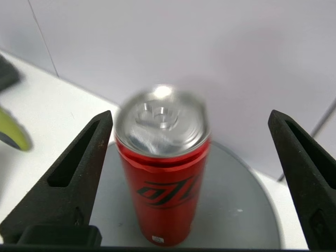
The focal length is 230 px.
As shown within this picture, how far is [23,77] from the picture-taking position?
1.432 ft

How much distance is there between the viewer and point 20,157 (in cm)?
31.6

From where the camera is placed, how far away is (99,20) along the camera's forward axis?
28.3cm

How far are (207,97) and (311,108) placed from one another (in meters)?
0.106

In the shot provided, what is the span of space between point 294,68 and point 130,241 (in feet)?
0.764

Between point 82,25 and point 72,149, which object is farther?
point 82,25

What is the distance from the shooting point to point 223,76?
24.2 cm

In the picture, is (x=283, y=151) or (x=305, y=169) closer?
(x=305, y=169)

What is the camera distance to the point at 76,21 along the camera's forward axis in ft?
1.011

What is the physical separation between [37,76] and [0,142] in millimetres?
165

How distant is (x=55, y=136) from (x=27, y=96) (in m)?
0.116

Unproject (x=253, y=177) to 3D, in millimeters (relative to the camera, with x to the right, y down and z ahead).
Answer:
(106, 64, 280)

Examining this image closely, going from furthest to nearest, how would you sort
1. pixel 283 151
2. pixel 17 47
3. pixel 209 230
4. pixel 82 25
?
pixel 17 47 → pixel 82 25 → pixel 209 230 → pixel 283 151

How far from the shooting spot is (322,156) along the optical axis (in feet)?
0.307

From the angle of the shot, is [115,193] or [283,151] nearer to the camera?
[283,151]

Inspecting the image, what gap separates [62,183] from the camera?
0.087 meters

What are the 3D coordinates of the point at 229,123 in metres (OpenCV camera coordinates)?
(0.075, -0.003, 0.277)

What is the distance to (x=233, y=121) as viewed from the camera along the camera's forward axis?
273 mm

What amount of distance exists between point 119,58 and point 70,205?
265mm

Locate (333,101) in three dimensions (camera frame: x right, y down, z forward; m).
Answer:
(0.145, -0.022, 0.197)

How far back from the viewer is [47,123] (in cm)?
37.0

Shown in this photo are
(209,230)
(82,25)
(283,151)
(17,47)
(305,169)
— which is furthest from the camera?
(17,47)
